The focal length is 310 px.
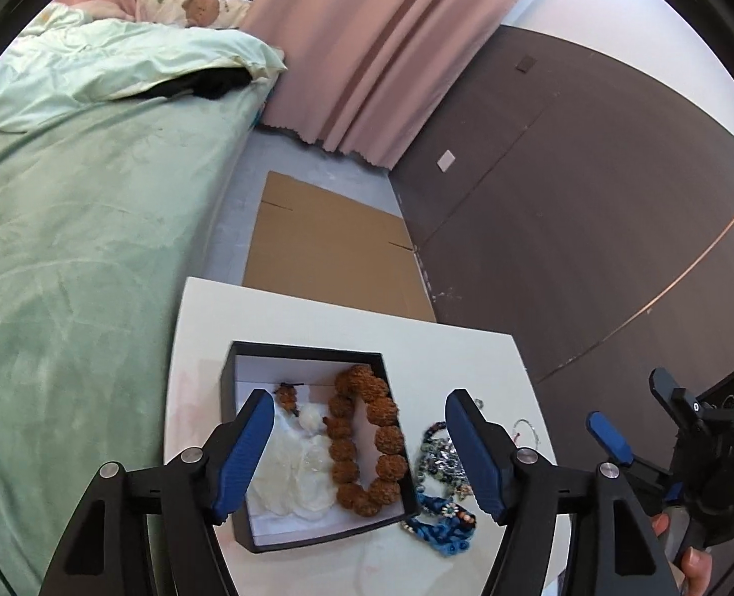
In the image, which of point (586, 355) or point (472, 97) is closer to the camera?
point (586, 355)

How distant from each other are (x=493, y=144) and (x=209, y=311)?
3.861 feet

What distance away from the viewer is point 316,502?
0.165m

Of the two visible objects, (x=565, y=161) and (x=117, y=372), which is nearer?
(x=117, y=372)

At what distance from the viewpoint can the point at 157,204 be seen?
0.258 meters

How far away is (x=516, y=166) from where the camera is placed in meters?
0.909

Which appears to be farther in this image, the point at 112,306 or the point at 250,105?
the point at 250,105

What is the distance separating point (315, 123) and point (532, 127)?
1.000 metres

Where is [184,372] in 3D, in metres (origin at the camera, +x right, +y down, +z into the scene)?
(-0.128, 0.051, 0.185)

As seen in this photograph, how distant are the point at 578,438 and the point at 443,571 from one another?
58.6cm

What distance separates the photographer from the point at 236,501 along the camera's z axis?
6.5 centimetres

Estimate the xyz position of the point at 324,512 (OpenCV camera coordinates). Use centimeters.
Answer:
(-2.7, 14.0, 16.5)

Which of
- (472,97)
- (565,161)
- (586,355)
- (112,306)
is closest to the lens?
(112,306)

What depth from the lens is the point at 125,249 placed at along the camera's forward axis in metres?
0.207

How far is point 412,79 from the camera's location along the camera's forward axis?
1.215m

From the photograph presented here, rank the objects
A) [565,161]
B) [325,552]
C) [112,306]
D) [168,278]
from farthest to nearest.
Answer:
1. [565,161]
2. [168,278]
3. [112,306]
4. [325,552]

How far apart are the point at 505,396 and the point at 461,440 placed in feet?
1.006

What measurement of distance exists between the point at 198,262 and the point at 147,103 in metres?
0.330

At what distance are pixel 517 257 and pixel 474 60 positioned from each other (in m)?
1.169

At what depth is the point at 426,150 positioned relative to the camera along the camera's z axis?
4.685 feet

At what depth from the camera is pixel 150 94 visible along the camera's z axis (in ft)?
1.150

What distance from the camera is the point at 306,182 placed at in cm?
125.9

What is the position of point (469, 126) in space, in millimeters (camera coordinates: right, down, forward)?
(456, -764, 1162)
